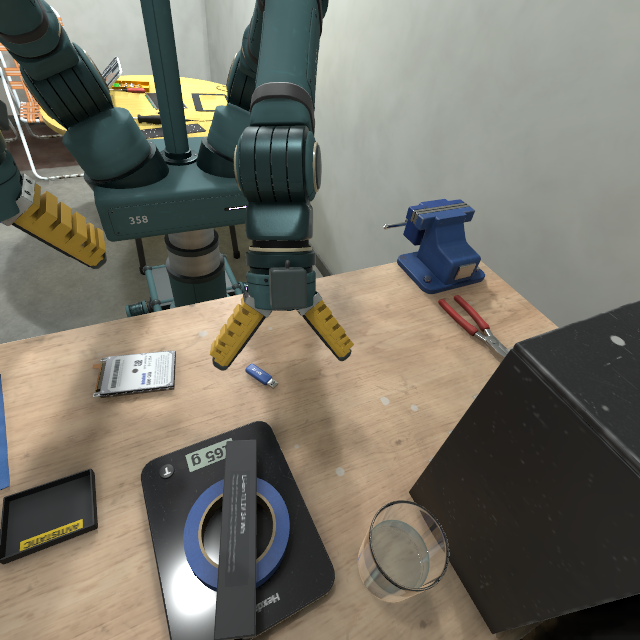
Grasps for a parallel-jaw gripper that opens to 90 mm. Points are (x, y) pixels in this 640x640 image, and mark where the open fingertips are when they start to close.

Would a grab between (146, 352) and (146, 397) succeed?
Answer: Yes

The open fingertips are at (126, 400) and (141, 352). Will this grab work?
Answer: Yes

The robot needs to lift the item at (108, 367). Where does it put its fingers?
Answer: [[130, 400], [136, 352]]

